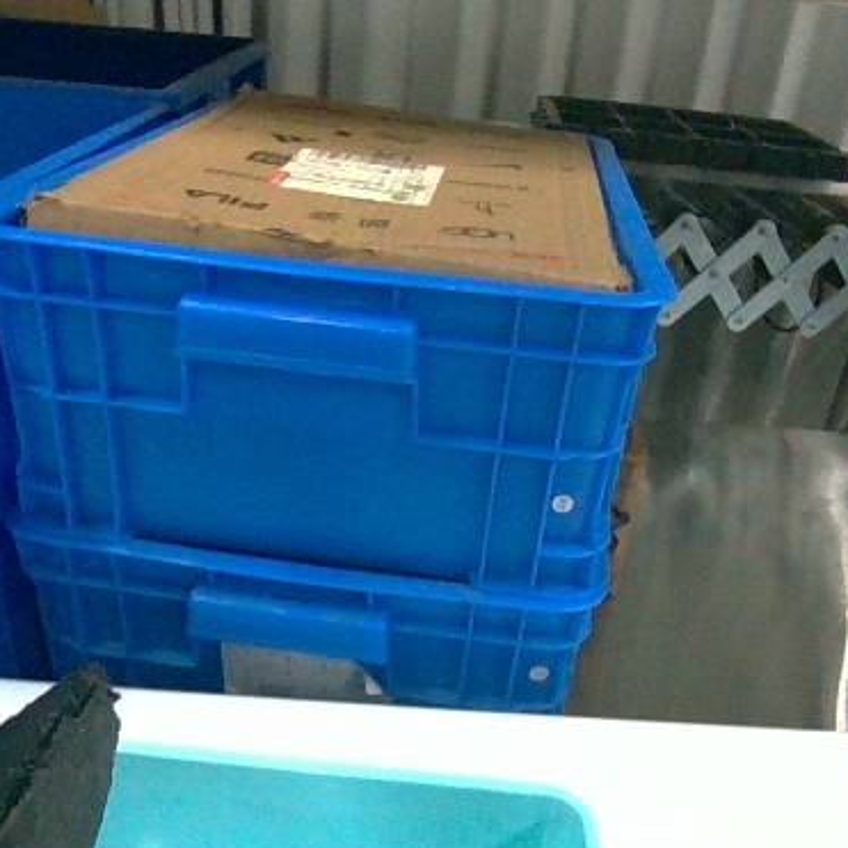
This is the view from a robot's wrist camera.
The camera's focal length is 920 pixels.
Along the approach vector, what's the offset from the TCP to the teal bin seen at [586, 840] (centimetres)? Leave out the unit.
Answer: 10.6
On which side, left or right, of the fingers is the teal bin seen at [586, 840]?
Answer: right
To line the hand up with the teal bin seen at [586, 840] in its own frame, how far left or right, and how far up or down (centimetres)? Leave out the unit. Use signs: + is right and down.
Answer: 4.0, 15.2
